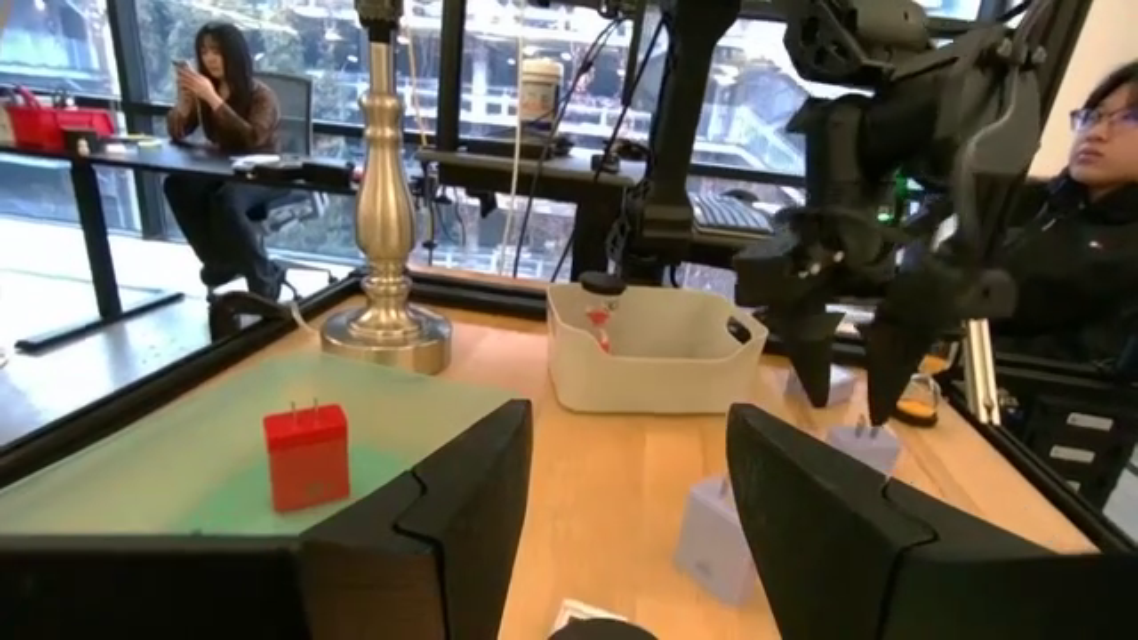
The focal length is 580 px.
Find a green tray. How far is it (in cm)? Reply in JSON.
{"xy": [160, 480], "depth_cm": 33.6}
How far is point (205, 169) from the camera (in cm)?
198.4
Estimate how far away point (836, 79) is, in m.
0.351
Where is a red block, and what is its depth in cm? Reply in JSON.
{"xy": [306, 452], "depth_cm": 35.5}
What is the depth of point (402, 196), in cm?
52.1
